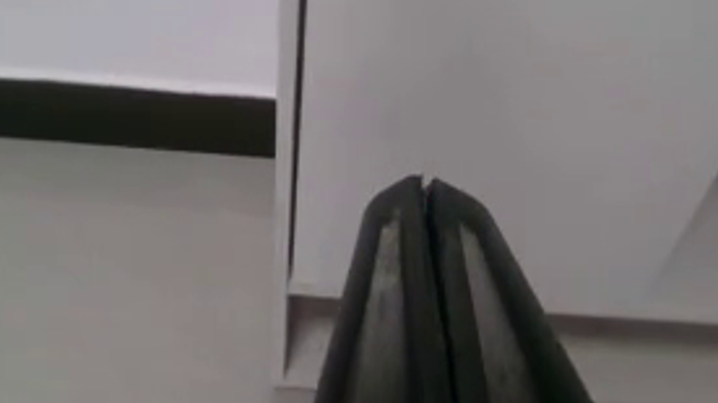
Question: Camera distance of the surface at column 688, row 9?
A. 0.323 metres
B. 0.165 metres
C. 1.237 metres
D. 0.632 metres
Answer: A.

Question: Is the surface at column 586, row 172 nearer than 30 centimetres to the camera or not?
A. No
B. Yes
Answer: A.

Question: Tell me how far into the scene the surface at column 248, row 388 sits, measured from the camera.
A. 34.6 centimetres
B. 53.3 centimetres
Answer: B.

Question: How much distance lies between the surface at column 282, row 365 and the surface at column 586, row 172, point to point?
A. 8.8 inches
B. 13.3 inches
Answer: A.

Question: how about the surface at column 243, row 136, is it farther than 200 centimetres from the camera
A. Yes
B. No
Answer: B.

